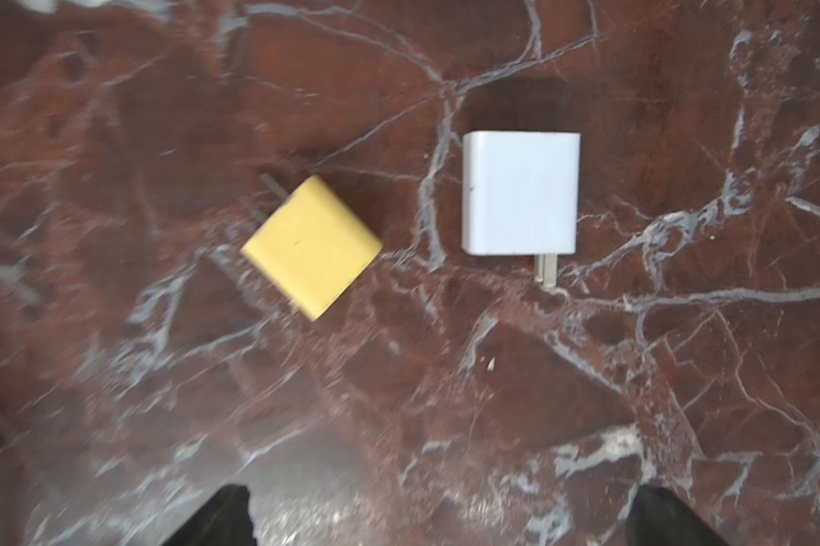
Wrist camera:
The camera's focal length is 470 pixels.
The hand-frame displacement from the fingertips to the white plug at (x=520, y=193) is 3.3 cm to the right, 1.3 cm up and 12.9 cm forward.
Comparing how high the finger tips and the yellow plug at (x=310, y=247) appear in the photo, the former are lower.
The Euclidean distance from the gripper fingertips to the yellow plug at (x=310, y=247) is 12.4 cm.
